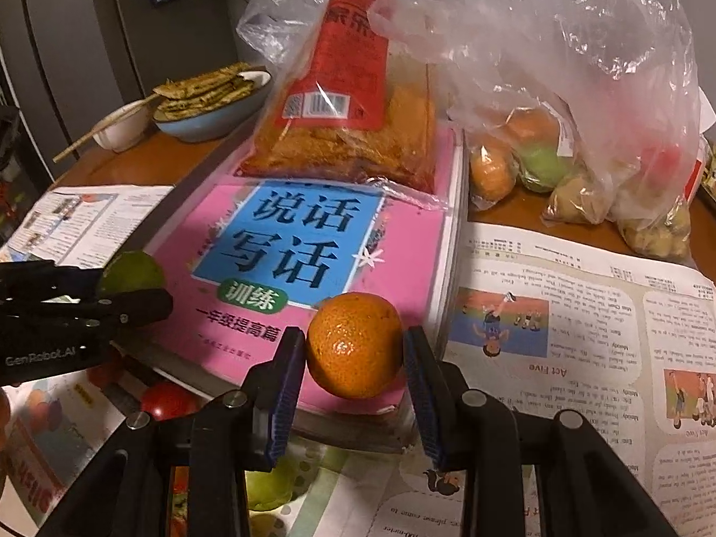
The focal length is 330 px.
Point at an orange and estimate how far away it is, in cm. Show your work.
Pixel: (354, 331)
Opposite edges: (354, 292), (354, 398)
Apparent size = 398 − 292 = 106 px
True size ≈ 3.9 cm
Depth = focal length × true size / apparent size = 330 × 3.9 / 106 = 12.1 cm
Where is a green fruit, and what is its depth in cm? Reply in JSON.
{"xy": [133, 270], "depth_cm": 16.5}
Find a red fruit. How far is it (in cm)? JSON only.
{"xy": [166, 401], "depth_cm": 13.4}
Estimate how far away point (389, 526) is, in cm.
11.0
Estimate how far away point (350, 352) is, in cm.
10.8
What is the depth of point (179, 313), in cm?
19.3
